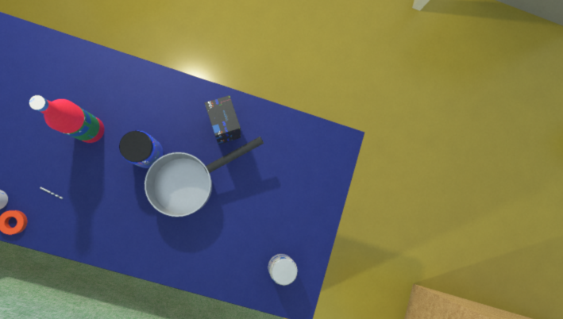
<question>Please compute the straight-line distance between the bottle at x=69, y=118 and the box at x=223, y=119. Give it in millimetres. Format: JSON</question>
<answer>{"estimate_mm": 355}</answer>
<question>Given 2200 mm, is the box at x=223, y=119 nearer the camera than that? Format: JSON</question>
<answer>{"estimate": true}</answer>
<question>Range to point x=549, y=267? Give it in millimetres. Format: JSON</question>
<answer>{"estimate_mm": 1960}</answer>
